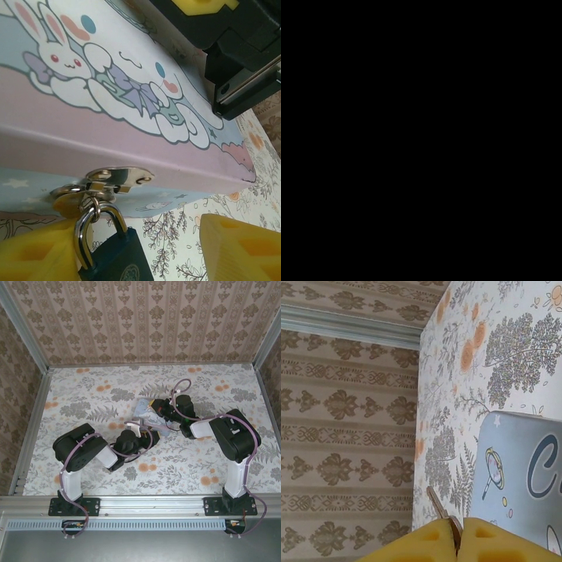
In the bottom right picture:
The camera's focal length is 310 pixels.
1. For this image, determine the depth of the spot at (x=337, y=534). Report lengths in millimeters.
666 millimeters
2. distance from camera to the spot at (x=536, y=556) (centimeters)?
6.6 centimeters
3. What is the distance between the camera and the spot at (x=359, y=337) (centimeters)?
73.2 centimeters
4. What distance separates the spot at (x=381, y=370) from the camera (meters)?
0.744 meters
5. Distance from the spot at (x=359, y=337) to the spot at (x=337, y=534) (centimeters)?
43.8 centimeters
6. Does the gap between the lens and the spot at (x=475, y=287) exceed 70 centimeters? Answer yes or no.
no
